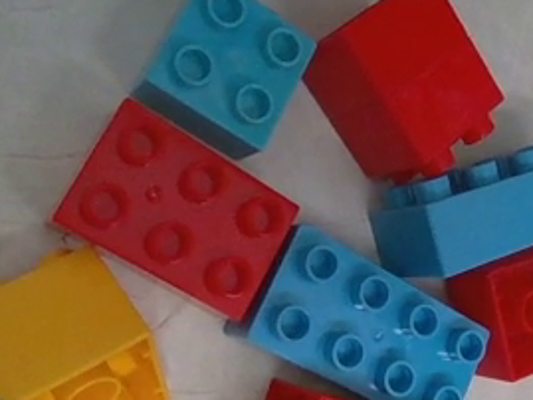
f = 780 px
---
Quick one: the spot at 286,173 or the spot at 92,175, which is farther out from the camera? spot at 286,173
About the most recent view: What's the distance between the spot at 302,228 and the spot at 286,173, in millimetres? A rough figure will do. 25
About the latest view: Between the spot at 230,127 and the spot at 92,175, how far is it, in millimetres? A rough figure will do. 33
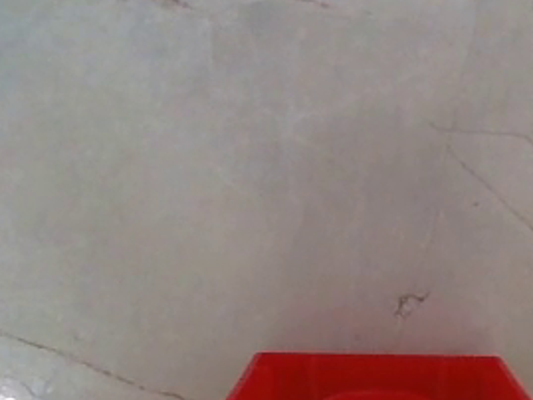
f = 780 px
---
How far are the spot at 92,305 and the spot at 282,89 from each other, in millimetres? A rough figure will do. 38
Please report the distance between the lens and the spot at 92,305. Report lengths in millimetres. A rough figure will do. 105
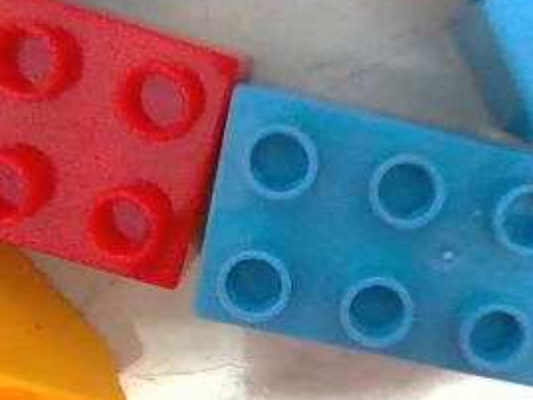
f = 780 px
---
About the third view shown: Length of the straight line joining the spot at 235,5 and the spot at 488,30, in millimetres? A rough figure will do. 43
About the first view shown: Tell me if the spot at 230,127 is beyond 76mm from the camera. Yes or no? yes
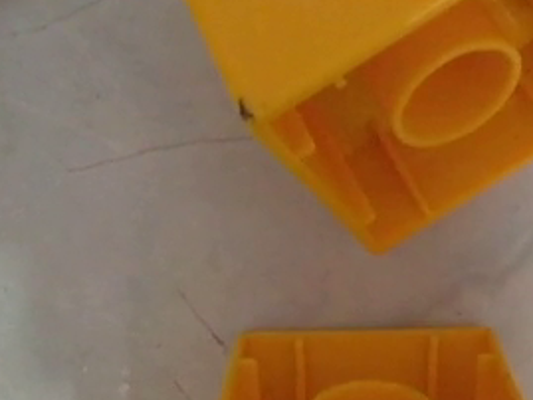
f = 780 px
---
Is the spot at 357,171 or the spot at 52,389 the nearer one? spot at 357,171
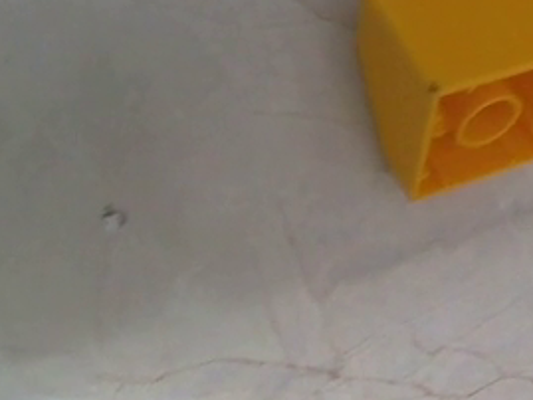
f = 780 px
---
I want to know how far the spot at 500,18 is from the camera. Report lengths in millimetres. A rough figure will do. 137
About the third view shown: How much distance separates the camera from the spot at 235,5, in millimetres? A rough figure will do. 116
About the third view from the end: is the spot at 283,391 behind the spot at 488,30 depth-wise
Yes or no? yes
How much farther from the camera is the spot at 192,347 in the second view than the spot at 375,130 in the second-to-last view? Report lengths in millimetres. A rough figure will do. 25
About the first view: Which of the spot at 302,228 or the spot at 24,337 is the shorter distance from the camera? spot at 24,337
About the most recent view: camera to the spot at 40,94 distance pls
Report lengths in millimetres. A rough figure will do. 144
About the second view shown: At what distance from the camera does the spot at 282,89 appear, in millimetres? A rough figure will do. 102
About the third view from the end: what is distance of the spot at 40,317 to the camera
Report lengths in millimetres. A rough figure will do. 116
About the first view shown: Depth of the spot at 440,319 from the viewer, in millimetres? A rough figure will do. 197
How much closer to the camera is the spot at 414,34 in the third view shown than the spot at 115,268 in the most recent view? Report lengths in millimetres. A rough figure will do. 34
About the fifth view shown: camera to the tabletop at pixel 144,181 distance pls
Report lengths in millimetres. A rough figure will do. 149
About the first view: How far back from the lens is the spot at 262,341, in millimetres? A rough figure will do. 184
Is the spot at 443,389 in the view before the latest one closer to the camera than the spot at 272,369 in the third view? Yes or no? yes
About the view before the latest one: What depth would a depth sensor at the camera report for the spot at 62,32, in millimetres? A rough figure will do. 90
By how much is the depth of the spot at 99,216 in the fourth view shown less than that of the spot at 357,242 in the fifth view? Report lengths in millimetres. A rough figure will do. 64
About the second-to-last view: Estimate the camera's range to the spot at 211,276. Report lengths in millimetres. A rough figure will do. 96
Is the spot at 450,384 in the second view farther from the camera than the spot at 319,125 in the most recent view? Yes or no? no
